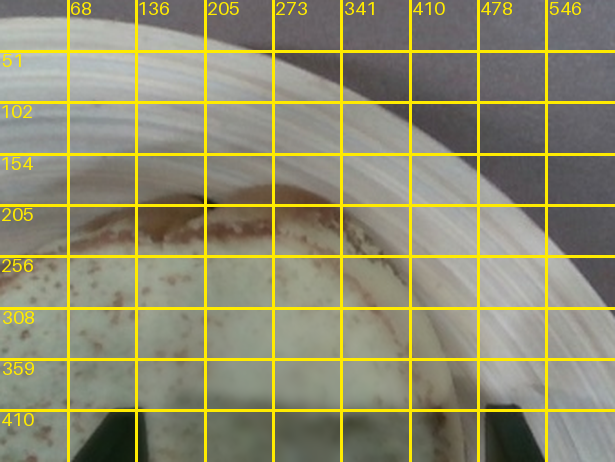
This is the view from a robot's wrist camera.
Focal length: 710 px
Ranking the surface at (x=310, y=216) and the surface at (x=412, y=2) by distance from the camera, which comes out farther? surface at (x=412, y=2)
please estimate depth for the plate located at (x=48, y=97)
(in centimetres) 15.2
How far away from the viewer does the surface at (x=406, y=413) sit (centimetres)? 15.6
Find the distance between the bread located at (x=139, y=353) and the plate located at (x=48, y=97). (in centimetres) 5.9
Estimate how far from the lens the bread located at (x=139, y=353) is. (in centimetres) 16.1
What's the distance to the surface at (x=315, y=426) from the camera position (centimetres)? 16.1
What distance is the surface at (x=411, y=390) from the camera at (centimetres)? 15.4
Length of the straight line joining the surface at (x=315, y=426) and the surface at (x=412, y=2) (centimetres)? 10.7
